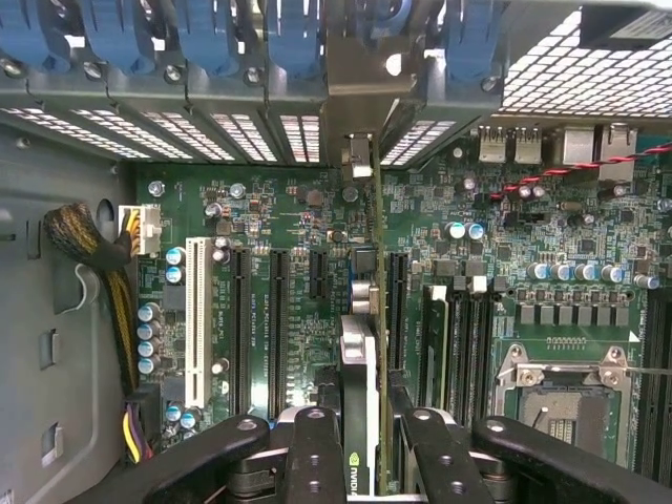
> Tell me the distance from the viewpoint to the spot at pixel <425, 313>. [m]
Looks like 0.215 m.
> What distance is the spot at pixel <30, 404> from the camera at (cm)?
It's roughly 14.9 cm from the lens.
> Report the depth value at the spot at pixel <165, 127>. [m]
The camera is 0.137 m from the spot at pixel <165, 127>.
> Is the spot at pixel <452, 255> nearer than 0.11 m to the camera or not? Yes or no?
No.
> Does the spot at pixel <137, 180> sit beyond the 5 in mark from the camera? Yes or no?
Yes.
